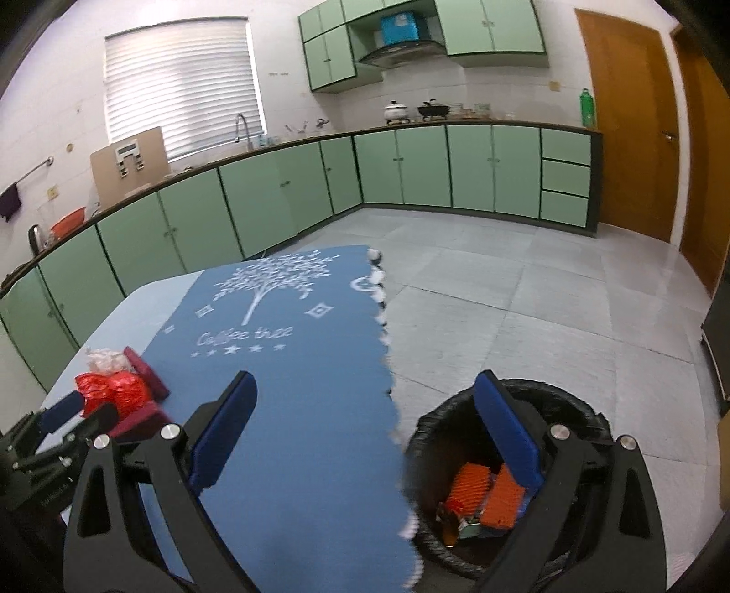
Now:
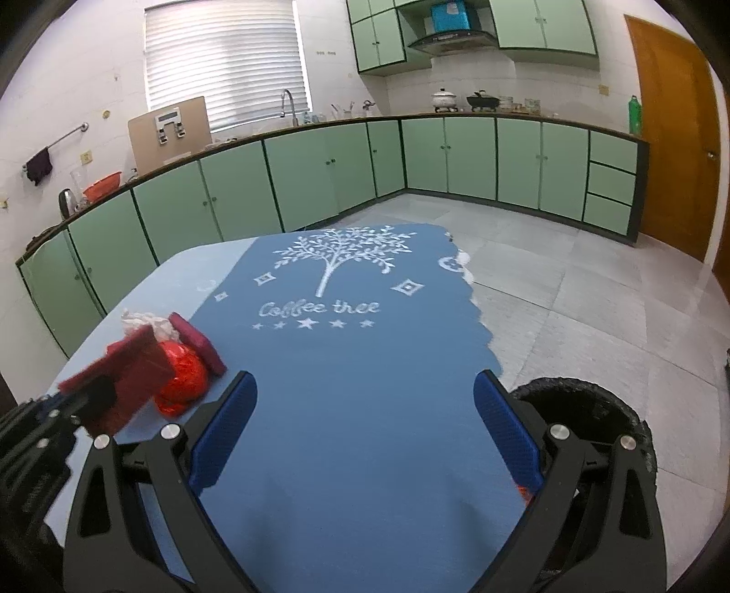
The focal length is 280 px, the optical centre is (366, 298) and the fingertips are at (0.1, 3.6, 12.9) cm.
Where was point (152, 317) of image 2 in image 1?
[108, 352]
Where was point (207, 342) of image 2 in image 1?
[151, 371]
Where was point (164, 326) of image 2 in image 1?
[118, 358]
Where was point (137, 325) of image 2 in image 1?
[98, 359]
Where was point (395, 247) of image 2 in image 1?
[317, 272]
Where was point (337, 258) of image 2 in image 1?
[266, 287]
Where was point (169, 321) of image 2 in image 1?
[122, 354]
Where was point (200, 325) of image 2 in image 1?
[152, 355]
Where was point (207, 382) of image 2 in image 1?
[154, 403]
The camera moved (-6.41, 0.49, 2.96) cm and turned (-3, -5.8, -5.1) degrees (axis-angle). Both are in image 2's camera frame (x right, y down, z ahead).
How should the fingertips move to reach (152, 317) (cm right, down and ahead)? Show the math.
Match in image 1: (108, 352)
Lens distortion: too large to triangulate
Estimated depth ≈ 19.9 cm
Right of the camera ≈ -19.5 cm
Down from the camera ≈ 1.8 cm
Offset = (right, down, depth) − fingertips = (-19.5, 1.8, 19.9) − (0.1, 3.6, 12.9) = (-19.6, -1.8, 7.0) cm
Is that point where the fingertips would close? no
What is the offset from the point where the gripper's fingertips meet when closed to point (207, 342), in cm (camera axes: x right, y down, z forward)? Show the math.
Match in image 1: (151, 371)
Lens distortion: too large to triangulate
Estimated depth ≈ 19.9 cm
Right of the camera ≈ -12.9 cm
Down from the camera ≈ 3.6 cm
Offset = (right, down, depth) − fingertips = (-12.9, 3.6, 19.9) − (0.1, 3.6, 12.9) = (-13.0, 0.0, 7.0) cm
Is that point where the fingertips would close? no
